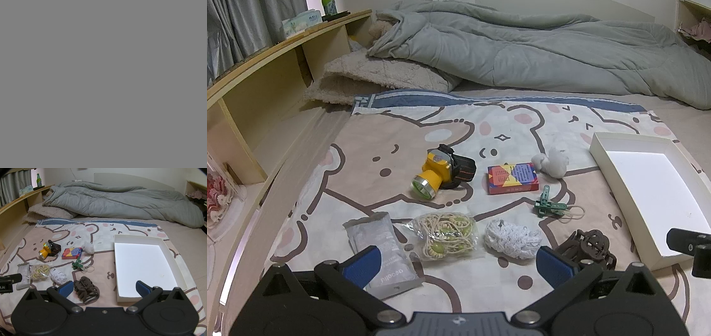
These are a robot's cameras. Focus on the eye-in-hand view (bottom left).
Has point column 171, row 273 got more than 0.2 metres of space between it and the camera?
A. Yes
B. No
A
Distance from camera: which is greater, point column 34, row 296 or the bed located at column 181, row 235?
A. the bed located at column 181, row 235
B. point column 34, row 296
A
